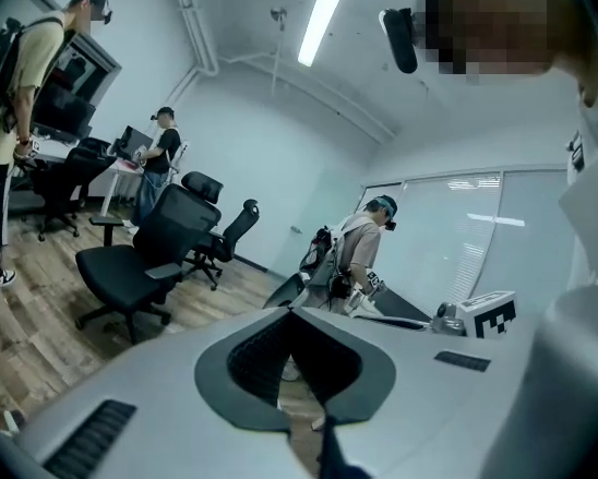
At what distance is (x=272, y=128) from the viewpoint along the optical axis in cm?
253.6

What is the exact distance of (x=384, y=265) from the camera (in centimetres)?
180.8

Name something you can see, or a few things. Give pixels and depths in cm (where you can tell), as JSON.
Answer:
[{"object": "person", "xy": [368, 247], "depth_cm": 100.1}, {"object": "ceiling strip light", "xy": [315, 18]}]

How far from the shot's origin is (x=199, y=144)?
2.311 metres

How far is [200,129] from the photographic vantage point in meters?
2.253

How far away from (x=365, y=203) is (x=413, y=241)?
141.1 centimetres

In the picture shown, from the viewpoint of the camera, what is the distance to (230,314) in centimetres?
157.3

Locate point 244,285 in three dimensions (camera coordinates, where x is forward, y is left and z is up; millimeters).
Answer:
(2291, 777, -671)

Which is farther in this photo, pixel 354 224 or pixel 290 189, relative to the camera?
pixel 290 189

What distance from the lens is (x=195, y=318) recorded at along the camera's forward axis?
1254mm

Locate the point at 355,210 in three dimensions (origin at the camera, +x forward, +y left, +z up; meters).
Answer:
(3.128, -1.112, 0.574)

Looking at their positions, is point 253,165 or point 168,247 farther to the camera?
point 253,165

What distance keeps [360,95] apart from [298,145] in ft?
4.781

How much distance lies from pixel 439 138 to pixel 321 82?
80.83 inches

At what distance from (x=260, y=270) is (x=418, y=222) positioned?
2630 millimetres

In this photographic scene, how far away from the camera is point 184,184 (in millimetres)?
1066

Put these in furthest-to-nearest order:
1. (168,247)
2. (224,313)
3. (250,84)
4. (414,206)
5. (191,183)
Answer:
(250,84) → (414,206) → (224,313) → (191,183) → (168,247)

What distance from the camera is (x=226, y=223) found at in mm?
2706
